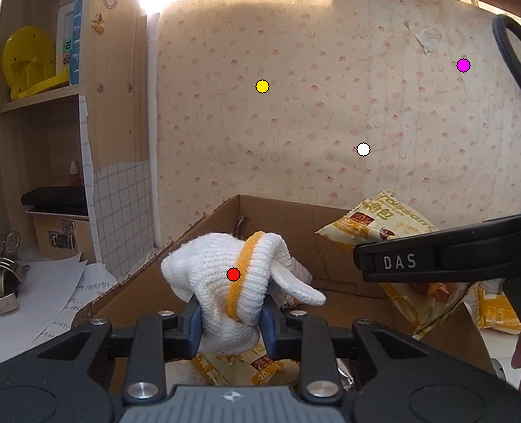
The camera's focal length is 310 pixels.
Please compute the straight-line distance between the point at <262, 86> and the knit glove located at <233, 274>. It's about 0.315 m.
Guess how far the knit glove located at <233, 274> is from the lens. It's roughly 0.135 m from the lens.
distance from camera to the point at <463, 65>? Somewhere near 0.315 m.
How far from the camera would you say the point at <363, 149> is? Close to 0.382 m.
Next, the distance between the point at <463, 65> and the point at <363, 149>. approx 0.201 m
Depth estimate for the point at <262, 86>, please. Close to 0.383 m.
